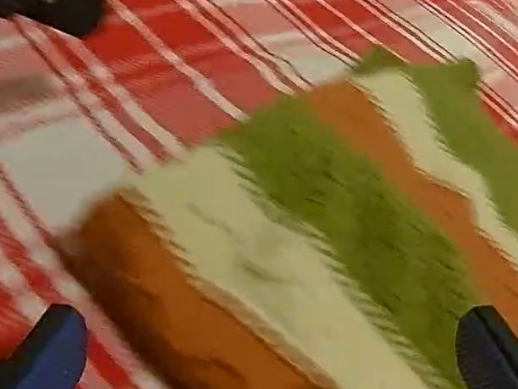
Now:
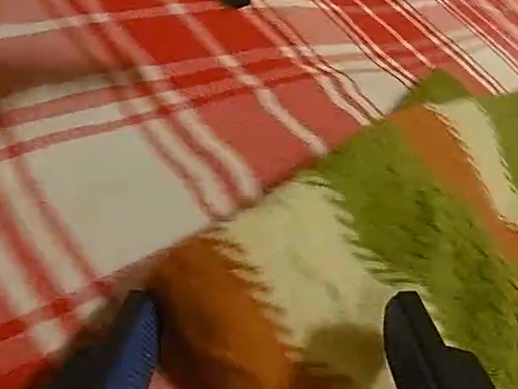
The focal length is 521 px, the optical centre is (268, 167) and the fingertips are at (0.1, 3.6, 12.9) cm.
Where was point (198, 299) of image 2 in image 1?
[113, 238]
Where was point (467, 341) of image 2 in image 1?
[363, 275]
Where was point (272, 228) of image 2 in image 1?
[173, 181]
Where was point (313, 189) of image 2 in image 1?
[212, 149]
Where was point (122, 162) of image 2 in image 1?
[69, 143]
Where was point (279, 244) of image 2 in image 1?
[178, 193]
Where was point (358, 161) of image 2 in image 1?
[260, 127]
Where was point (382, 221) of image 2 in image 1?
[282, 175]
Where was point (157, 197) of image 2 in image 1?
[97, 167]
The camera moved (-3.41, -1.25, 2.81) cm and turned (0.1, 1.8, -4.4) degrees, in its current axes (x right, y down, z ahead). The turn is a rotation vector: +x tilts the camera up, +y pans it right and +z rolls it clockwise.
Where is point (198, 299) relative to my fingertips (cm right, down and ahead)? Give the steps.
Same point in image 1: (113, 238)
Lens distortion: small
Without the rotation = (113, 238) rotated by (-0.1, -1.8, 4.4) degrees = (90, 227)
Parallax in x = 90 − 198 = -108 px
Pixels from centre = 90 − 268 = -178 px
Depth = (focal length × move right − pixels from centre × move ahead) ÷ parallax = (521 × (-3.41) − (-178) × 2.81) ÷ (-108) = (-1776.61 − (-500.18)) ÷ (-108) = -1276.43 ÷ (-108) = 11.8 cm
Right of the camera = (x − centre x) × depth ÷ focal length = (198 − 268) × 11.8 ÷ 521 = -1.6 cm
Down from the camera = (y − centre y) × depth ÷ focal length = (299 − 167) × 11.8 ÷ 521 = 3.0 cm
Offset = (right, down, depth) − fingertips = (-1.6, 3.0, 11.8) − (0.1, 3.6, 12.9) = (-1.7, -0.6, -1.1) cm
Would closing now pinch that exact spot? yes
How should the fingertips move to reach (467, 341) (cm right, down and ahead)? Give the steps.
Same point in image 1: (363, 275)
Lens distortion: too large to triangulate
Depth by eye ≈ 13.8 cm
Right of the camera ≈ 5.8 cm
Down from the camera ≈ 5.0 cm
Offset = (right, down, depth) − fingertips = (5.8, 5.0, 13.8) − (0.1, 3.6, 12.9) = (5.7, 1.4, 0.9) cm
Would closing now pinch that exact spot? no
